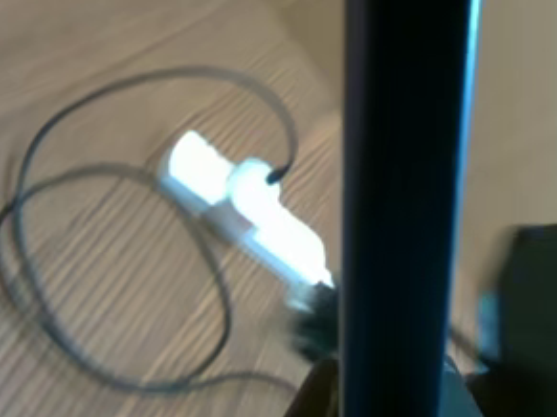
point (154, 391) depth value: 48 centimetres.
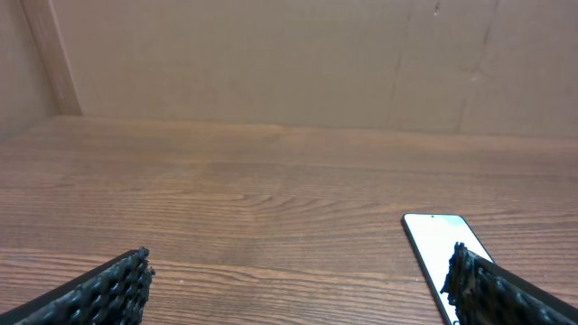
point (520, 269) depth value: 30 centimetres.
